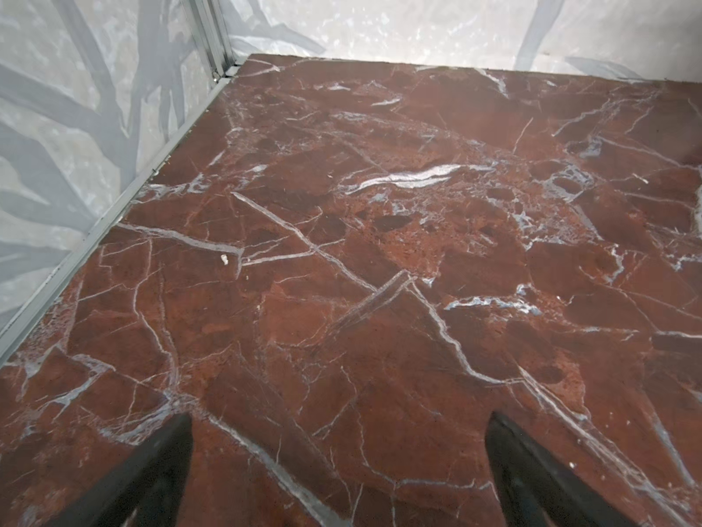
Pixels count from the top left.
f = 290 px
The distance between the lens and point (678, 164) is 25.1 cm.
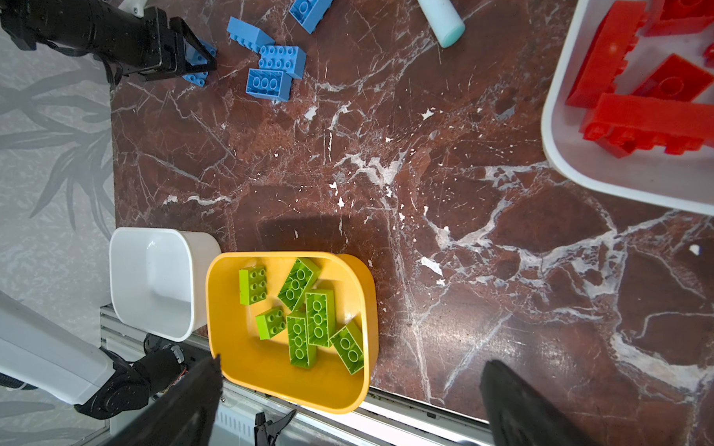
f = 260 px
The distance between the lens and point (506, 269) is 27.3 cm.
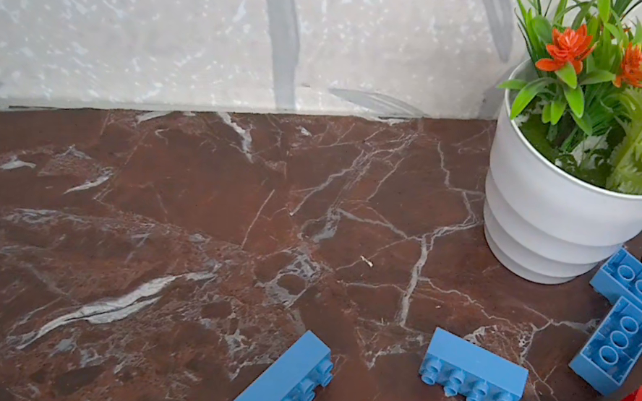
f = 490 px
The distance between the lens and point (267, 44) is 46.6 cm.
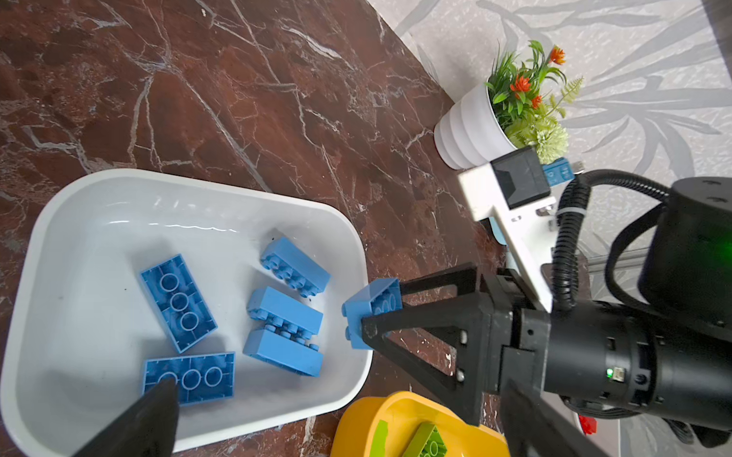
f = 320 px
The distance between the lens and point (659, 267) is 18.1 cm.
